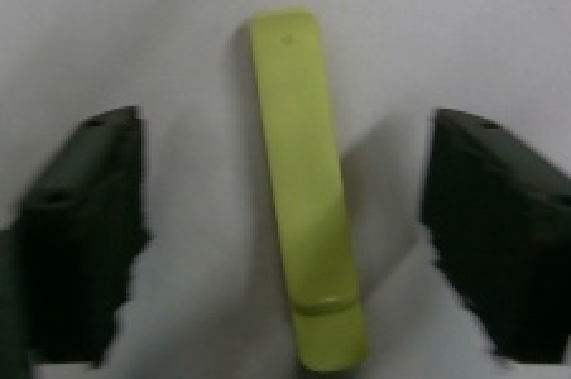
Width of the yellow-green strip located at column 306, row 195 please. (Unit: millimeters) Looks like 13 millimeters.
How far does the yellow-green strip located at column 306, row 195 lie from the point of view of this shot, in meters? Approximately 0.10 meters.
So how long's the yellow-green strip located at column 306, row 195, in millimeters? Around 68 millimeters, longest side.
